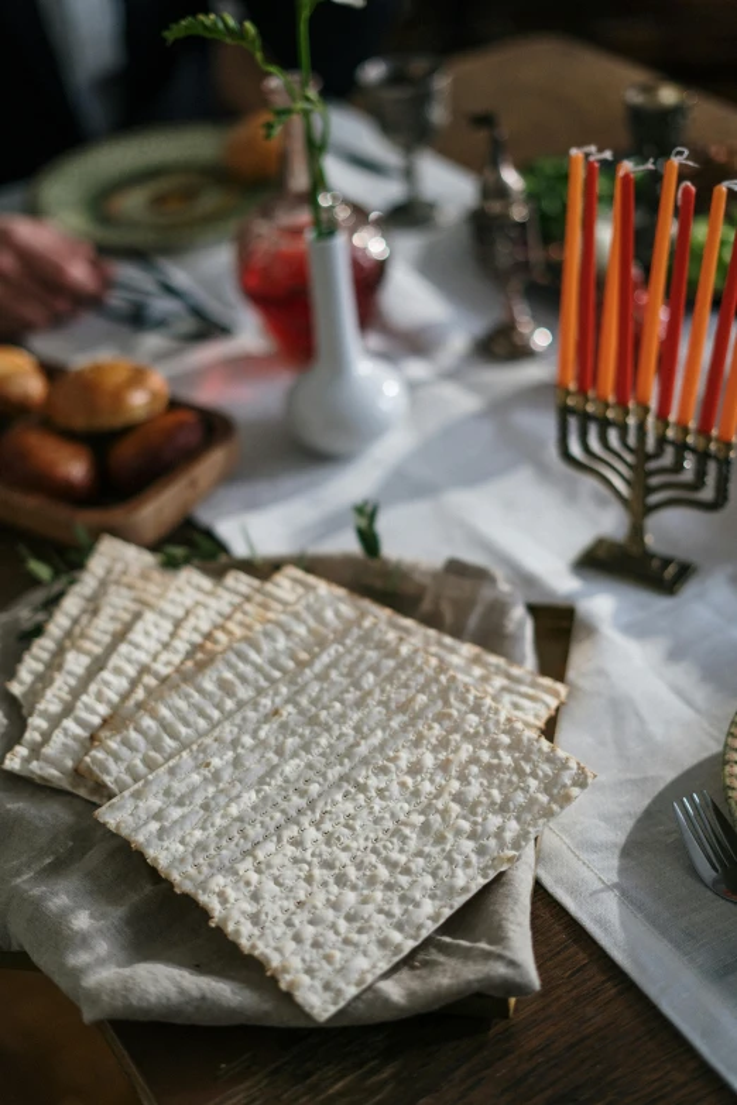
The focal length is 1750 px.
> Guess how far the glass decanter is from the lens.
1.213 metres
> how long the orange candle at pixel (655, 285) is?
0.133 metres
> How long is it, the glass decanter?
0.201 metres
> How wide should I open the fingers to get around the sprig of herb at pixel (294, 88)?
0.089 metres
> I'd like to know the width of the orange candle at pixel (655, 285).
0.008 metres
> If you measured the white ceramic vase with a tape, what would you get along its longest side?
0.144 metres
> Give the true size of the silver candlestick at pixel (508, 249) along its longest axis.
0.176 metres
